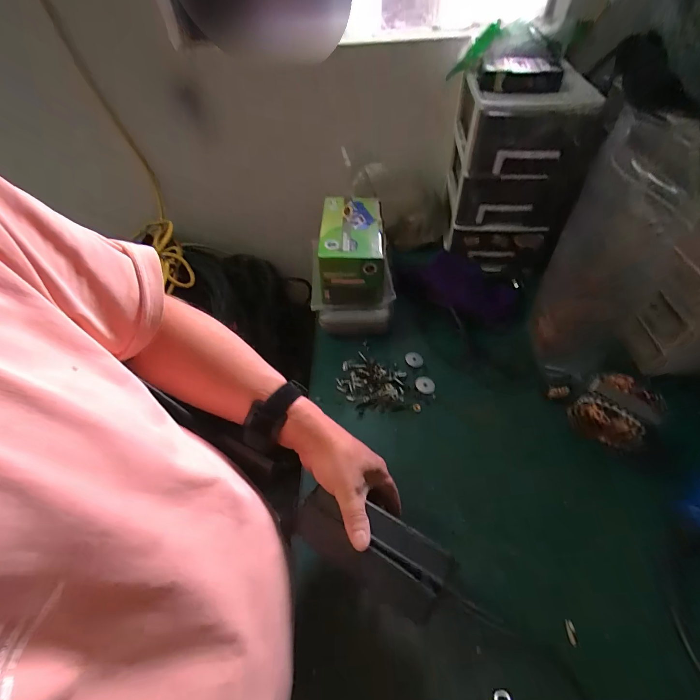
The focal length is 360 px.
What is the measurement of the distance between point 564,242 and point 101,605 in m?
0.628

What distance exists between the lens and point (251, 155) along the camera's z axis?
2.919 ft

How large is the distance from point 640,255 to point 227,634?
1.984ft

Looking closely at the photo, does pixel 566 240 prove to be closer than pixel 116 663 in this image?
No

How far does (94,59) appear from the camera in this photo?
0.781 metres

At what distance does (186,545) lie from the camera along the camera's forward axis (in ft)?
0.705

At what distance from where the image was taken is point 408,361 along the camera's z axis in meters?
0.596

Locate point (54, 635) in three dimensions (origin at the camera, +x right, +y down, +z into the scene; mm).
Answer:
(-129, 125, 156)

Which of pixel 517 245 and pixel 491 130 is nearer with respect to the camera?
pixel 491 130

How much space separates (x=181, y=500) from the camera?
0.726ft

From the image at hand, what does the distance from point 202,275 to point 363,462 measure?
673 millimetres

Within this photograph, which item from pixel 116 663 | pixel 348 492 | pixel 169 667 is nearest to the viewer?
pixel 116 663

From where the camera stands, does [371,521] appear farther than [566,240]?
No

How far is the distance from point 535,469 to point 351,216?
0.486m

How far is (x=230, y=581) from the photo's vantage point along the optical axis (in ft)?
0.788

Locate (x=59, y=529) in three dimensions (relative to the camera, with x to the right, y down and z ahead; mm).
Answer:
(-127, 78, 156)

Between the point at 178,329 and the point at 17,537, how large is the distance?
0.711ft

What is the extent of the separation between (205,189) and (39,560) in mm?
1084

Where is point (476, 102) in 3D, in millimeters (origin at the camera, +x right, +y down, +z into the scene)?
(182, -355, 514)

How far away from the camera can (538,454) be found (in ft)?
1.671

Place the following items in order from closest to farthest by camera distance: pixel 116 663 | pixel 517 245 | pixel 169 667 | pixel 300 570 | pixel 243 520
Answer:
pixel 116 663 < pixel 169 667 < pixel 243 520 < pixel 300 570 < pixel 517 245

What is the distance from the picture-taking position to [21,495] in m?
0.146

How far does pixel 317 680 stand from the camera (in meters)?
0.358
